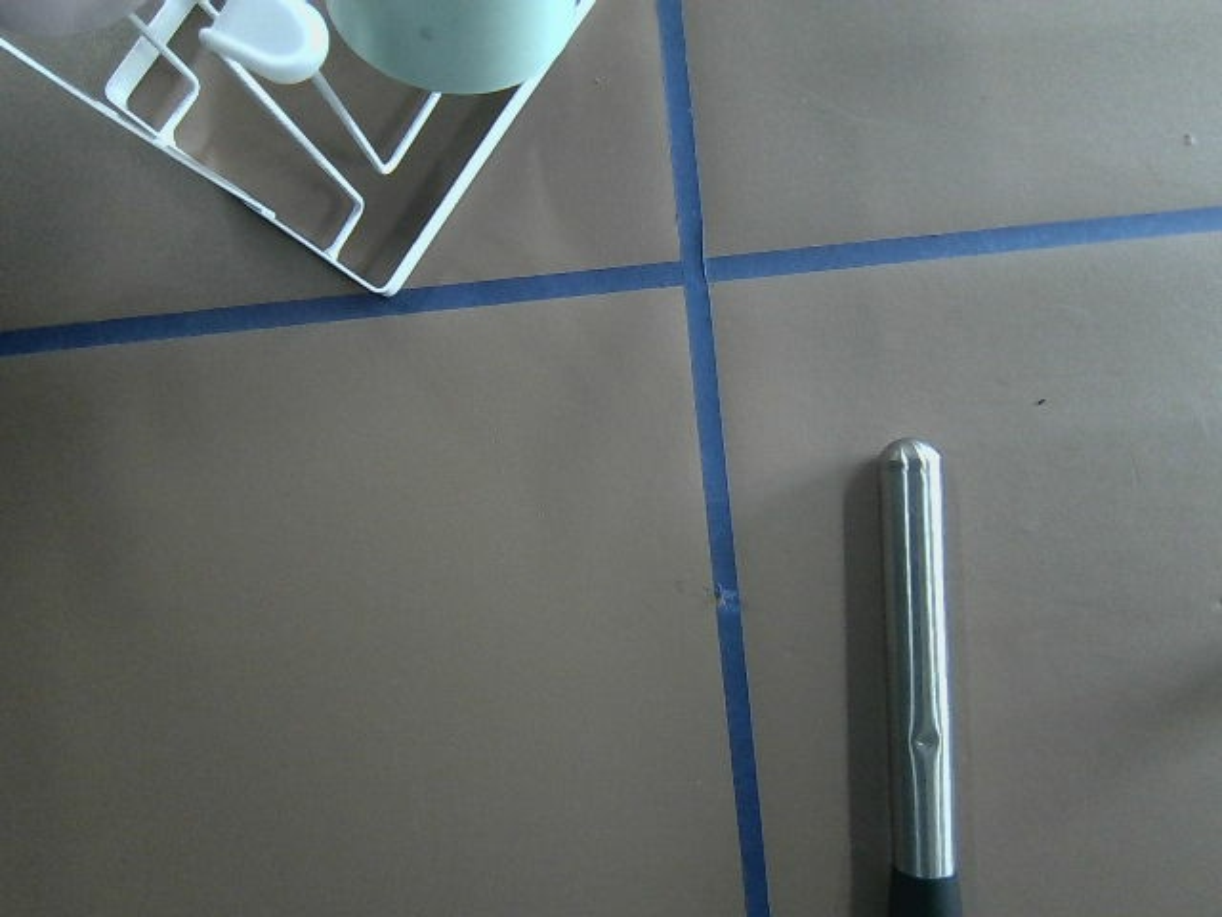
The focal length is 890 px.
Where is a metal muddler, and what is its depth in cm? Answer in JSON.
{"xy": [923, 864], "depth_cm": 35.1}
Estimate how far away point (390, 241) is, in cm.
35.1
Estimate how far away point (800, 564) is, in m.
0.363
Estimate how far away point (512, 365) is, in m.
0.356
